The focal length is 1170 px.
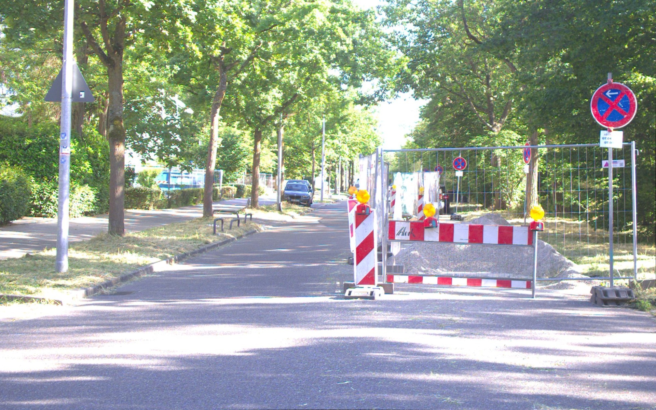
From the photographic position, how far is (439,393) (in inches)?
333

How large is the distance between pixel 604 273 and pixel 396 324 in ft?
23.7

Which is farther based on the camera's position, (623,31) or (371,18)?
(371,18)

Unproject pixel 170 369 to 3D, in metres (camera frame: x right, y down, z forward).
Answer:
(-1.29, 1.39, 9.69)

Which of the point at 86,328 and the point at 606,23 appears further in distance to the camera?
the point at 606,23

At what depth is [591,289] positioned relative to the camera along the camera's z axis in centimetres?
1737

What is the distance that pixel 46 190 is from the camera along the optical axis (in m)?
38.0

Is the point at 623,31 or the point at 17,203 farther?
the point at 17,203

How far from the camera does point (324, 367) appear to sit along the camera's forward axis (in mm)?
9640

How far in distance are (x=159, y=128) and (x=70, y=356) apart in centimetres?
4635

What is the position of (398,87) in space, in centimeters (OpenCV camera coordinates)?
(313, -487, 5074)

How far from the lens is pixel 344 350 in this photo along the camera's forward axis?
10714 mm

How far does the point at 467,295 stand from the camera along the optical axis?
644 inches

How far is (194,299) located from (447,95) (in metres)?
46.5

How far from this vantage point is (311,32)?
37943mm

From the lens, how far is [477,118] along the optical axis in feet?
223

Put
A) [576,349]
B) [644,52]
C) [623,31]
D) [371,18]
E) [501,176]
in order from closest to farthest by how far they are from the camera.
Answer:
[576,349] → [623,31] → [644,52] → [371,18] → [501,176]

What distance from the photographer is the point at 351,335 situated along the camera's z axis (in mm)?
11696

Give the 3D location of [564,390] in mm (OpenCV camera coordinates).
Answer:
(1794, 1413, 8788)

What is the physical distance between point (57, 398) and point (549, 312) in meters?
7.70

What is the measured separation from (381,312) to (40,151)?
27.2m

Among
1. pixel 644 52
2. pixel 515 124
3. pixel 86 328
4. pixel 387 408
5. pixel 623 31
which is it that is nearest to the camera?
pixel 387 408

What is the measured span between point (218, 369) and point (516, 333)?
3792 millimetres
